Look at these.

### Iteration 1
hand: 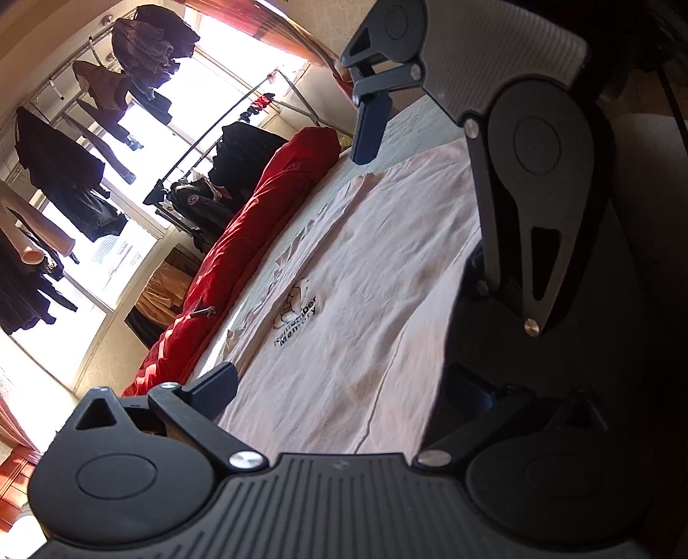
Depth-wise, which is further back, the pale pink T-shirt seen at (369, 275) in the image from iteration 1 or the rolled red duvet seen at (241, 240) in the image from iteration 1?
the rolled red duvet
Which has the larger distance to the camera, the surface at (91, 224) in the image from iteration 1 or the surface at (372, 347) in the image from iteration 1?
the surface at (91, 224) in the image from iteration 1

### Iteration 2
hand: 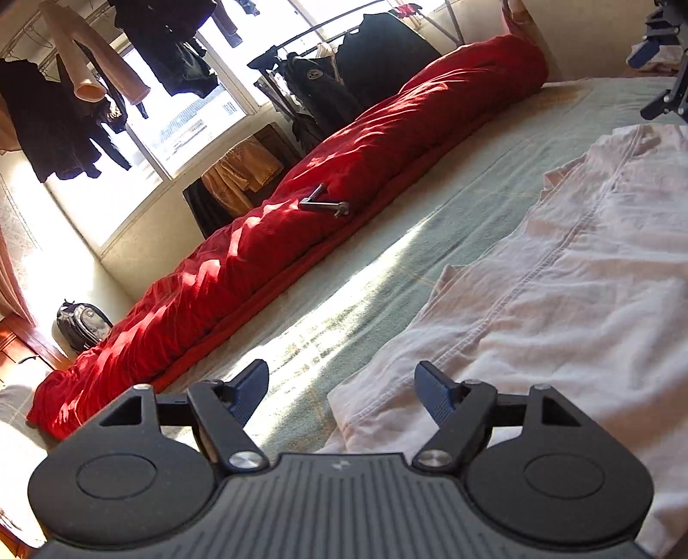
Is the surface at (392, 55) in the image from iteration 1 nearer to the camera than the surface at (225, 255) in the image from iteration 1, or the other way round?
the surface at (392, 55) in the image from iteration 1
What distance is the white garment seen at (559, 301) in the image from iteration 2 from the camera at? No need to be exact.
7 inches
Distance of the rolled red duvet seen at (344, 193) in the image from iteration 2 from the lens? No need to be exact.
23 inches
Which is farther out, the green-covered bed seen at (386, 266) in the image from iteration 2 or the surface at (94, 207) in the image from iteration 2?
the surface at (94, 207) in the image from iteration 2
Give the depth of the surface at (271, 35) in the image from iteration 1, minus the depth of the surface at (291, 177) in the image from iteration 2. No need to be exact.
28 inches
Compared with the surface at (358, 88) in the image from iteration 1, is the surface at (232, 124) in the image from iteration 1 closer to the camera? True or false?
false
